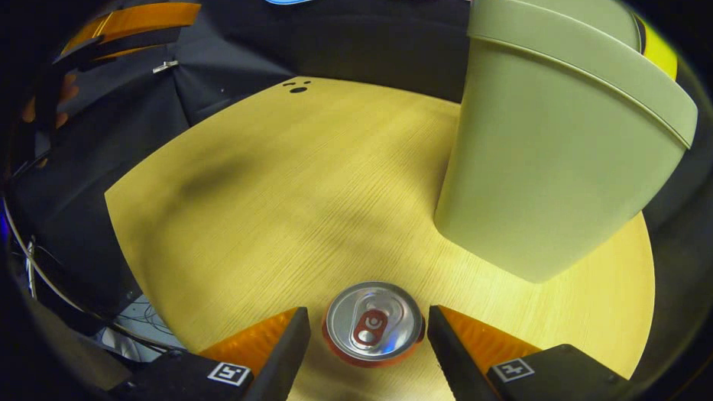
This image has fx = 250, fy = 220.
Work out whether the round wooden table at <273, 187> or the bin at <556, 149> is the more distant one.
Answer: The round wooden table.
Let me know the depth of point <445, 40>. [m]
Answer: 0.391 m.
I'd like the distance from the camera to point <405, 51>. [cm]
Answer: 47.7 cm.
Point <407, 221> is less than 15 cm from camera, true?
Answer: No.
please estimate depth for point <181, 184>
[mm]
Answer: 369 mm.
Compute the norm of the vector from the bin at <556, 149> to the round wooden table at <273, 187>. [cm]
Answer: 33.8 cm.
